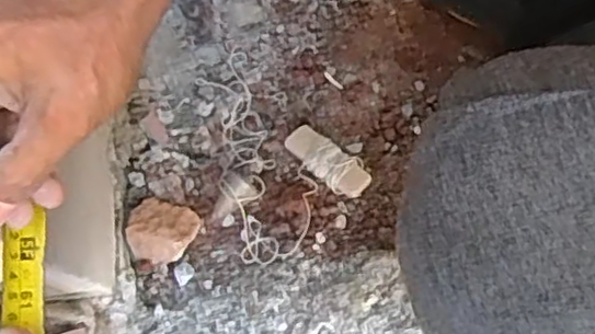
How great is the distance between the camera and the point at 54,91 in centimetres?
30.0

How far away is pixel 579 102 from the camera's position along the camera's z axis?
0.19 m

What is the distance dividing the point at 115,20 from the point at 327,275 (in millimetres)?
363

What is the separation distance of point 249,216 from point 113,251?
0.12 meters

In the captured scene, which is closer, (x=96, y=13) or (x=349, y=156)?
(x=96, y=13)

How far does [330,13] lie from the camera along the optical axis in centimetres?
73.6

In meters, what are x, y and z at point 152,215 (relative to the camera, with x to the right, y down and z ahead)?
(-0.126, 0.042, 0.626)

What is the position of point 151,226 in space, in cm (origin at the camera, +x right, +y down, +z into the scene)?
(-12.5, 5.1, 61.7)

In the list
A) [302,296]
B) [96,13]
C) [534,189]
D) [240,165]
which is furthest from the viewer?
[240,165]

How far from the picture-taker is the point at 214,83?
2.284 ft

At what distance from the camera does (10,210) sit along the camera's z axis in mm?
321

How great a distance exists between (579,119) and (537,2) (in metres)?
0.28

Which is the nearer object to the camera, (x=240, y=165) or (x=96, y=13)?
(x=96, y=13)

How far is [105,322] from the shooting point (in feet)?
1.96

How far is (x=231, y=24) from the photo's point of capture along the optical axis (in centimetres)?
72.1

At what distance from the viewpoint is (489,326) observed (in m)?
0.21

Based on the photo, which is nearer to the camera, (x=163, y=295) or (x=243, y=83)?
(x=163, y=295)

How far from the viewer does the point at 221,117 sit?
68.5cm

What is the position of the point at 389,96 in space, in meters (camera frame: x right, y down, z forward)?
(0.093, -0.071, 0.708)

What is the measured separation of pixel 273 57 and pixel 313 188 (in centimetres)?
14.7

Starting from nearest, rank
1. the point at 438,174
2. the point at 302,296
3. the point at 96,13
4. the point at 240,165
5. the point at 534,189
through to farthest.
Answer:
the point at 534,189 < the point at 438,174 < the point at 96,13 < the point at 302,296 < the point at 240,165

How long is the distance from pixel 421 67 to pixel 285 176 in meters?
0.18

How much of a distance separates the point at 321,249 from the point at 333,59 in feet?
0.67
